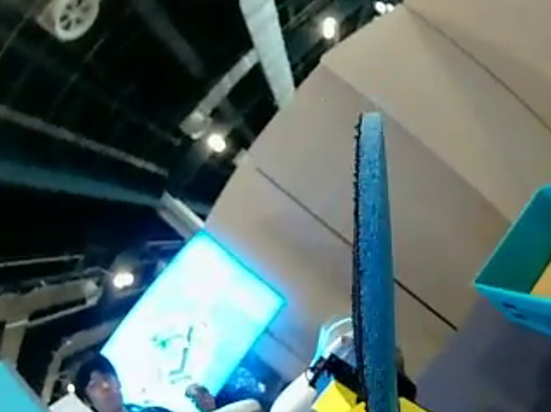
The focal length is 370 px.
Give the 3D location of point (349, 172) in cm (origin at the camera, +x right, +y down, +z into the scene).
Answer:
(38.5, -18.2, 191.3)

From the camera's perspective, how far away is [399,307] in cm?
188.7

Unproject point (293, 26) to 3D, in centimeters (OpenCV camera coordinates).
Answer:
(10.1, -289.4, 543.8)

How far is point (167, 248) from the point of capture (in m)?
6.049

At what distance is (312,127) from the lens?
1.957 metres

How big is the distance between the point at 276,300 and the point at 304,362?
0.482 metres

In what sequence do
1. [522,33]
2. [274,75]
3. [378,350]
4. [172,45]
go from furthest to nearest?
[274,75], [172,45], [522,33], [378,350]

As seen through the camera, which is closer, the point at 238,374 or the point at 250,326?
the point at 250,326

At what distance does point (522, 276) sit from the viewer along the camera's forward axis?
0.672 m

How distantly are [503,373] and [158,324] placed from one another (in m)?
1.703

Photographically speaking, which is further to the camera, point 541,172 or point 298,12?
point 298,12

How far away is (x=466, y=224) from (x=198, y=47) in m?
4.355

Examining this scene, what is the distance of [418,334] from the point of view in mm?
1866

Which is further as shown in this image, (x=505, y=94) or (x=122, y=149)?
(x=122, y=149)

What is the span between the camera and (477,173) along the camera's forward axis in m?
1.697

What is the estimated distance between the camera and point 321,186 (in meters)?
1.970

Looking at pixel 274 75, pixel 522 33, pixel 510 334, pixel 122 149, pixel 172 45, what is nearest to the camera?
pixel 510 334

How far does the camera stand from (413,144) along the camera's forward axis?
5.840 ft

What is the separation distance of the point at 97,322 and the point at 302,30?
19.224 feet

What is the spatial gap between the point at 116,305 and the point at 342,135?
17.381 ft

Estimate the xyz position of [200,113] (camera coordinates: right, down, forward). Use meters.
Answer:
(-1.249, -1.463, 5.613)

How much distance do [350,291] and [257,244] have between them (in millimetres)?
603

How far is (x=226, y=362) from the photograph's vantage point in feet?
5.984
